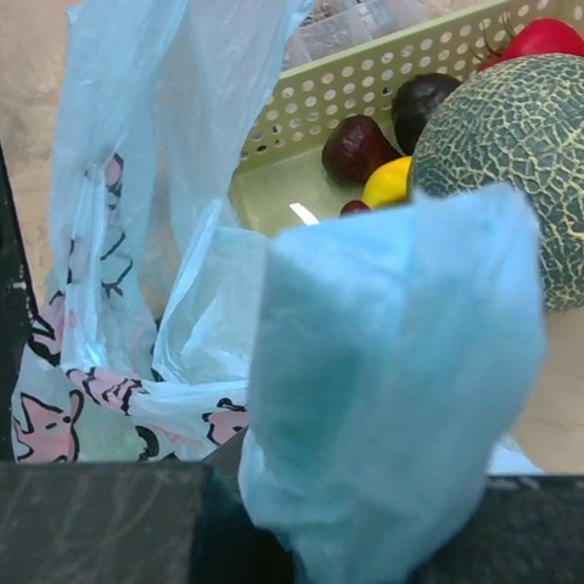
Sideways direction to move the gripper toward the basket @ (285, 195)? left
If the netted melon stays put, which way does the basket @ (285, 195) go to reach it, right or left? right
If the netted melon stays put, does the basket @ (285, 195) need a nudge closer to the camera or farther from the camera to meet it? closer
